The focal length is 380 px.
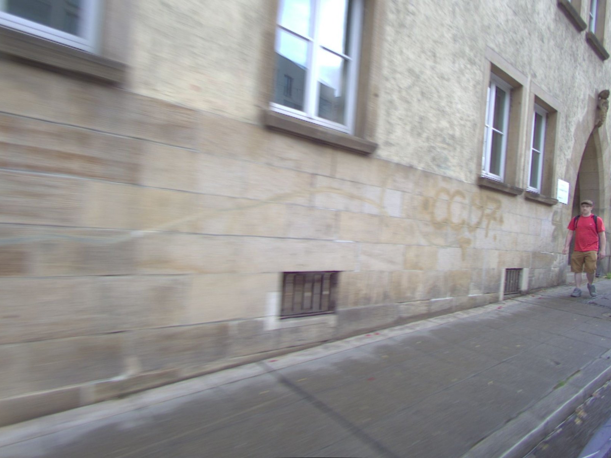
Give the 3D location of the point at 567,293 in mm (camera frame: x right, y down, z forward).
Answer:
(4994, 1185, 7037)

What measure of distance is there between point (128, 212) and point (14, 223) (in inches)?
24.4

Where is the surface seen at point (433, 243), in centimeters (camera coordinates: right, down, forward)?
(170, 18, 497)

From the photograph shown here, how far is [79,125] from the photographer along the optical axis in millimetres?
2492

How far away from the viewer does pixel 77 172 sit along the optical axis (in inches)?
98.4

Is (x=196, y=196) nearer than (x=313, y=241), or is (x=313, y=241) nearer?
(x=196, y=196)

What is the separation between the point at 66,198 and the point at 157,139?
70cm

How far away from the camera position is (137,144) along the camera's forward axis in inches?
107

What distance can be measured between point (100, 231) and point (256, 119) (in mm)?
1496

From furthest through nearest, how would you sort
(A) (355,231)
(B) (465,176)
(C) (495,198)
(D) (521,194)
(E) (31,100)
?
(D) (521,194) > (C) (495,198) > (B) (465,176) > (A) (355,231) > (E) (31,100)

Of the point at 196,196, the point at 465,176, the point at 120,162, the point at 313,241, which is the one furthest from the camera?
the point at 465,176

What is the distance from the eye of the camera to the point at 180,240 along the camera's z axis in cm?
293

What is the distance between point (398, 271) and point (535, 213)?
404cm

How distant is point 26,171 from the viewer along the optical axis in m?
2.33

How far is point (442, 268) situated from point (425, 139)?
5.55 ft

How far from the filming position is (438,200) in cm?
497

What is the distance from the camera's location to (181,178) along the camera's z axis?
2922mm

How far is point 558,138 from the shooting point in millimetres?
7504

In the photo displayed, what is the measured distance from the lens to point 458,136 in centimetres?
520

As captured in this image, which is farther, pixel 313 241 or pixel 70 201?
pixel 313 241

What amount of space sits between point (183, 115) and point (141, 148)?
399 millimetres

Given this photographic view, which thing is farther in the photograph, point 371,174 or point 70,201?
point 371,174

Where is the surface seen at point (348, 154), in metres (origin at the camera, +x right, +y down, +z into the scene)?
(0.46, -0.75, 3.95)
